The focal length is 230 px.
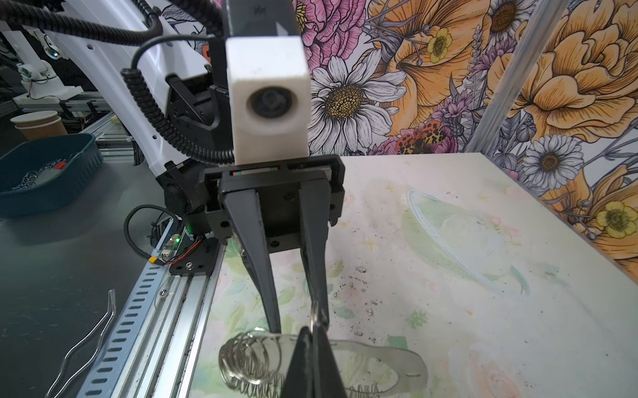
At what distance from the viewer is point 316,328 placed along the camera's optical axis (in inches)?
3.35

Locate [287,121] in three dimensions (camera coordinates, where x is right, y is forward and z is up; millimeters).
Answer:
(-17, 122, 38)

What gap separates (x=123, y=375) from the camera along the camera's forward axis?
26.8cm

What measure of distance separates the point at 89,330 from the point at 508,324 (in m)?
0.61

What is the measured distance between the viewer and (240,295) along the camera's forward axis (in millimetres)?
351

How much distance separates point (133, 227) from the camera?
1.461 feet

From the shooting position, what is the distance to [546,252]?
17.33 inches

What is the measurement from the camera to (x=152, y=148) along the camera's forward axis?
1.032ft

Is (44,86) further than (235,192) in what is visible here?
Yes

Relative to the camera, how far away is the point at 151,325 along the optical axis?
1.021 feet

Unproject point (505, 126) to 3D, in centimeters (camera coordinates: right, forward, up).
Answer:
(54.9, 68.7, 19.8)

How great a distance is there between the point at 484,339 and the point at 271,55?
1.363ft

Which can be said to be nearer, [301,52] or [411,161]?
[301,52]

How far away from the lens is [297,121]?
0.12m

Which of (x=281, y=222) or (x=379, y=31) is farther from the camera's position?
(x=379, y=31)

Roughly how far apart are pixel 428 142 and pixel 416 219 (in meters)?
0.36

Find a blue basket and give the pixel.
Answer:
(43, 171)

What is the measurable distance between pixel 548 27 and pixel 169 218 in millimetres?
955
